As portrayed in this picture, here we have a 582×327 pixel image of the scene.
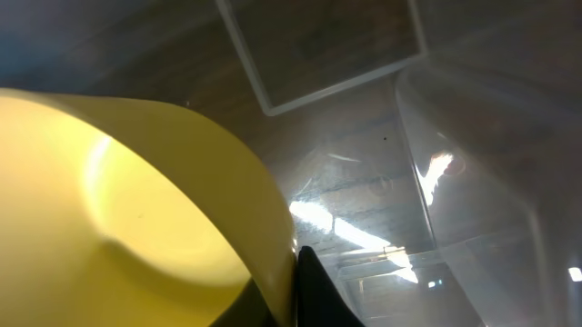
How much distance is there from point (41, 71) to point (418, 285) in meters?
0.246

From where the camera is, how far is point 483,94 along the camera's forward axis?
0.129 meters

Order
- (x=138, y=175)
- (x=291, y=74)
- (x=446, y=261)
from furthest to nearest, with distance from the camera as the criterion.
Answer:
(x=446, y=261), (x=291, y=74), (x=138, y=175)

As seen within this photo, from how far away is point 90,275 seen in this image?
12.5 centimetres

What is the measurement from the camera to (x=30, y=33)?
6.06 inches

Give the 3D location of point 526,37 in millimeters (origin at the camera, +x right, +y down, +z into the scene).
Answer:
(96, -51, 118)

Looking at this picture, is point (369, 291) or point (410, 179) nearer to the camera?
point (410, 179)

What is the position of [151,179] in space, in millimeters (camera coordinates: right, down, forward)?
(-55, 7, 118)

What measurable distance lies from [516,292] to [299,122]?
0.154m

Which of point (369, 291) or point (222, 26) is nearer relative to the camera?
point (222, 26)

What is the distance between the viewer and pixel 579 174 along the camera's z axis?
13.4cm

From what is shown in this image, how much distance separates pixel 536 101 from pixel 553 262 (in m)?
0.089

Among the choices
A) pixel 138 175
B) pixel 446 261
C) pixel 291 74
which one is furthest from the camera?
pixel 446 261

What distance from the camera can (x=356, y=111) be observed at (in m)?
0.140

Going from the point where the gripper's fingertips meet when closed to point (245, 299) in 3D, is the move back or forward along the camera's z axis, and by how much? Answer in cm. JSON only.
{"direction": "back", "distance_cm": 2.9}

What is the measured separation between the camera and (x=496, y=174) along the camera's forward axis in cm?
14.1

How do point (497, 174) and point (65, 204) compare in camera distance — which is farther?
point (497, 174)

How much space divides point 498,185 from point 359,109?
78mm

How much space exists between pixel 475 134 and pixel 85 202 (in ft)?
0.577

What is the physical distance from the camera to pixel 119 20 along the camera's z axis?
0.143 m

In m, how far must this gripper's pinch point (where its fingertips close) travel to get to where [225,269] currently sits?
0.045

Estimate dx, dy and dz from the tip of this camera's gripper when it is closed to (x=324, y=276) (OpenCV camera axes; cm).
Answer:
(0.9, -0.5, -1.9)

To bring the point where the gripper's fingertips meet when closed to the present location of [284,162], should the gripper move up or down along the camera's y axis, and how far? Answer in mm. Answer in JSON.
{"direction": "up", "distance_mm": 35}

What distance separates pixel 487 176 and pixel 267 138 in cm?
11.0

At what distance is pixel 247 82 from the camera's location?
0.144 metres

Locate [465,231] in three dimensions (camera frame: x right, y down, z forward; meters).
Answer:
(0.093, 0.036, 0.154)

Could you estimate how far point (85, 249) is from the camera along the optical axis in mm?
126
